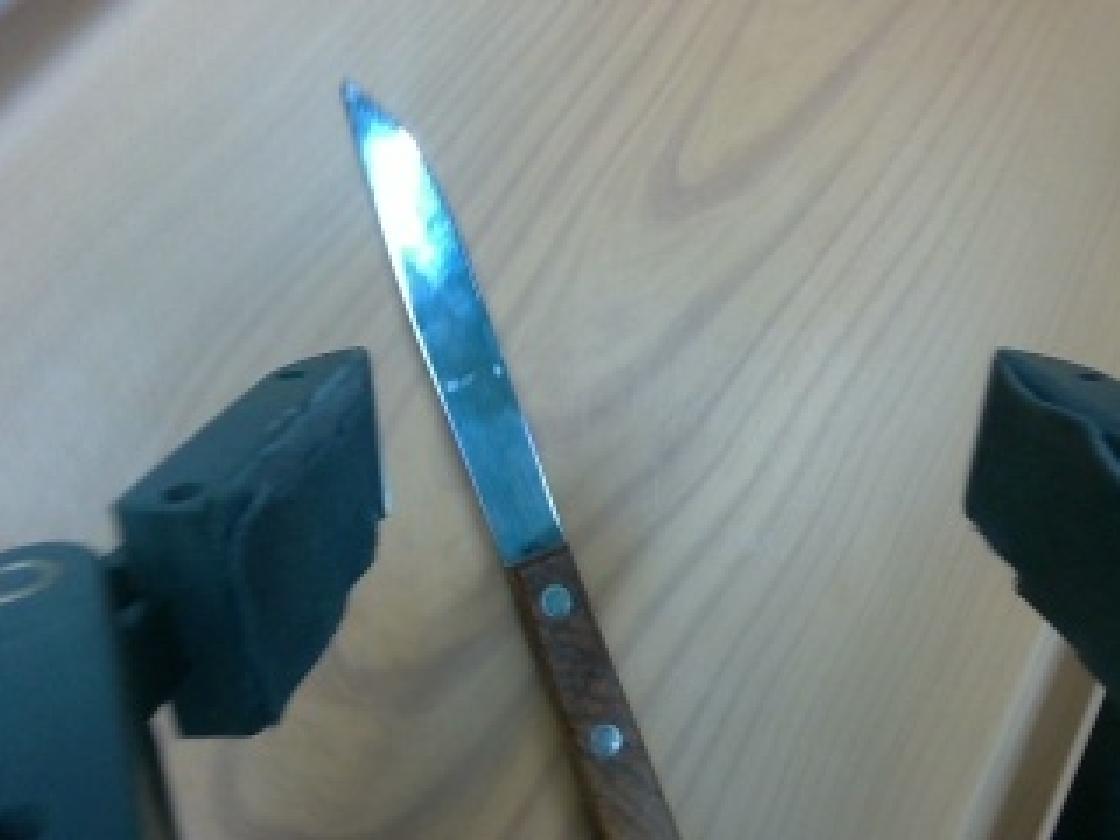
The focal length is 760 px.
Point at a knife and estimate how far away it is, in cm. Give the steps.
Location: (624, 803)
Endpoints: (470, 473), (533, 451)
Apparent size = sqrt((533 - 470)^2 + (473 - 451)^2) = 67 px
Physical size: about 1.4 cm
Distance = focal length * physical size / apparent size = 760 * 1.4 / 67 = 15.9 cm
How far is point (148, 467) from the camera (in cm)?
14.1
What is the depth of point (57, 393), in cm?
14.0
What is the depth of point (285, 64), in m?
0.163
